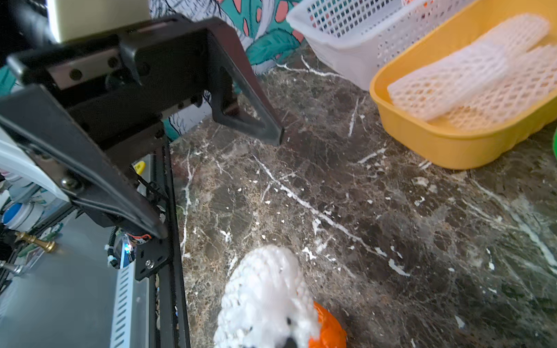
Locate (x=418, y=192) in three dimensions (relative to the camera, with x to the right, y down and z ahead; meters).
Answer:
(0.158, 0.021, 0.269)

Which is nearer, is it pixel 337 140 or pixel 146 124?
pixel 146 124

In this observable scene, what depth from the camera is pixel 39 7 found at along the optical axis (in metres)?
0.15

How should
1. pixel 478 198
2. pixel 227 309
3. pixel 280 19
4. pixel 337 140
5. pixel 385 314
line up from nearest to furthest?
pixel 227 309 < pixel 385 314 < pixel 478 198 < pixel 337 140 < pixel 280 19

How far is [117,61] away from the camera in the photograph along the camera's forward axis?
0.451ft

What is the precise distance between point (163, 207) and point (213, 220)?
136 mm

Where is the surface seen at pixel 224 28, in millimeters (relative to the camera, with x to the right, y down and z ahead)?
(-37, -91, 162)

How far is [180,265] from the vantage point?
1.158 ft

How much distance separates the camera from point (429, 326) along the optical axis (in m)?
0.19

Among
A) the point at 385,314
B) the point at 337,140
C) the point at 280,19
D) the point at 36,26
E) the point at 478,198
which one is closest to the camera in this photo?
the point at 36,26

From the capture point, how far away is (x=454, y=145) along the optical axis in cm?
23.2

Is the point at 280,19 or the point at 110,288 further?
the point at 280,19

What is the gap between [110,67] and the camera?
0.14 meters

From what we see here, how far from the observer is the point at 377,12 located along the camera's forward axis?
52.7 cm

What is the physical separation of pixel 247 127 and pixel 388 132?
222 millimetres

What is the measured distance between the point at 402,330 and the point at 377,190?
144 millimetres

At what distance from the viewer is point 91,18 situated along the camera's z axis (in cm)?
12.8

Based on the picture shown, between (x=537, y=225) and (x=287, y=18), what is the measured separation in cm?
46.9

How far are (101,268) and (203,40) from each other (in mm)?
472

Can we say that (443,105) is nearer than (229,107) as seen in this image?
No

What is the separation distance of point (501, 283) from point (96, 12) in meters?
0.34

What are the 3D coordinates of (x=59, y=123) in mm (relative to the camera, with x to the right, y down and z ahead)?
(-95, -20, 98)

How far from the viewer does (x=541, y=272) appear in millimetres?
189
